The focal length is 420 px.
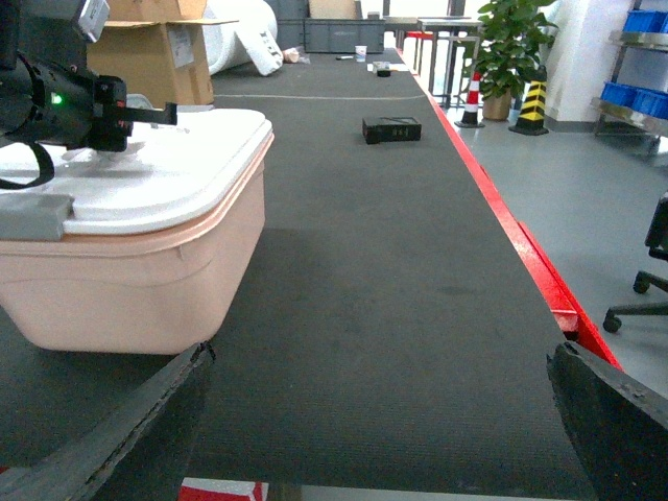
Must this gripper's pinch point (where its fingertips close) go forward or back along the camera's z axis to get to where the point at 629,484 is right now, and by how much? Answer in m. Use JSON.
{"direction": "back", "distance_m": 0.025}

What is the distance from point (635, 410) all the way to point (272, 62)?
2157mm

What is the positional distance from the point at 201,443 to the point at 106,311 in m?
0.134

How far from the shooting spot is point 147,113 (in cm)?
34.1

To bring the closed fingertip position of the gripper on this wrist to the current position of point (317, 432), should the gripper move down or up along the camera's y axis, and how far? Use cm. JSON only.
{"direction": "down", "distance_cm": 11.9}

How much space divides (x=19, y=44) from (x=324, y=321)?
1.099 ft

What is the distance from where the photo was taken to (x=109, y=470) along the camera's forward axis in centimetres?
6.7

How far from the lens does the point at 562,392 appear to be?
0.304ft

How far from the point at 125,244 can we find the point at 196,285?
2.99 inches

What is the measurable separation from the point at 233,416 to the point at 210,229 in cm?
15.8

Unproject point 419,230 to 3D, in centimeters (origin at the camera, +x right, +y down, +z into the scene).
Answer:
(11.6, -4.3, 62.8)

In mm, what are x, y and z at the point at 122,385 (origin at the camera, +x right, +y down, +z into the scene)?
(-196, 113, 371)

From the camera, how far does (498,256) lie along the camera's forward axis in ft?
1.846

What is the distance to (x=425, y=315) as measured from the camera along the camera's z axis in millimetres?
453

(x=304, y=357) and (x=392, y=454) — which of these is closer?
(x=392, y=454)

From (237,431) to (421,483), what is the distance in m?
0.151

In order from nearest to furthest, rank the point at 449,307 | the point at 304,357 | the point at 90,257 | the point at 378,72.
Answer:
the point at 90,257, the point at 304,357, the point at 449,307, the point at 378,72

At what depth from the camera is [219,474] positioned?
329 mm

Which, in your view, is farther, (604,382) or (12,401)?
(12,401)

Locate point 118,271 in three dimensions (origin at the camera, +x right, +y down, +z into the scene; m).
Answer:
(-0.170, 0.010, 0.316)

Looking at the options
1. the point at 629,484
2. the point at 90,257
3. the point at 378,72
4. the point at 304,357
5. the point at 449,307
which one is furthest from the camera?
the point at 378,72

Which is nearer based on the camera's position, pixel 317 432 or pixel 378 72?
pixel 317 432

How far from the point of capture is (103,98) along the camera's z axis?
33.6 cm

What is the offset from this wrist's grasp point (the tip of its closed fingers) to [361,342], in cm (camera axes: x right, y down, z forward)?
(1.1, 6.1, 31.6)

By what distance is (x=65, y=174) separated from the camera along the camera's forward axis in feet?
1.196

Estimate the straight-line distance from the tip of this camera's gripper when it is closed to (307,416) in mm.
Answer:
273

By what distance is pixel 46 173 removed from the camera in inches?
12.52
